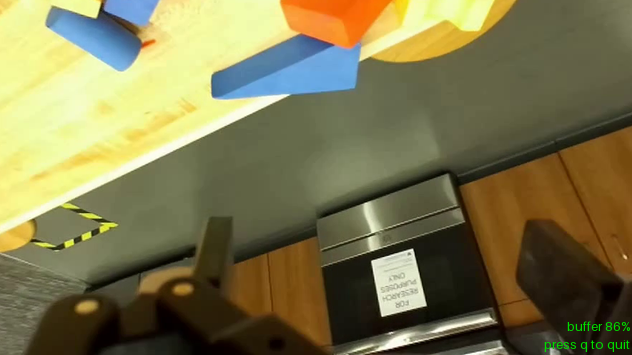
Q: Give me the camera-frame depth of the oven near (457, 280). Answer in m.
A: 2.19 m
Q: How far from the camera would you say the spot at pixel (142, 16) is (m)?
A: 0.43 m
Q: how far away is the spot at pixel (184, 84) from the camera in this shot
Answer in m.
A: 0.55 m
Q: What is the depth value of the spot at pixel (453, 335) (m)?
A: 2.09 m
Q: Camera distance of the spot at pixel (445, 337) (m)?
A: 2.10 m
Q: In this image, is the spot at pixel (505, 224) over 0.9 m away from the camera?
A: yes
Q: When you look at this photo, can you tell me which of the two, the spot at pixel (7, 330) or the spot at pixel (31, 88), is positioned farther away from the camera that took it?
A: the spot at pixel (7, 330)
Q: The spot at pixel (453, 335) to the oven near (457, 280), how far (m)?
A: 0.22 m
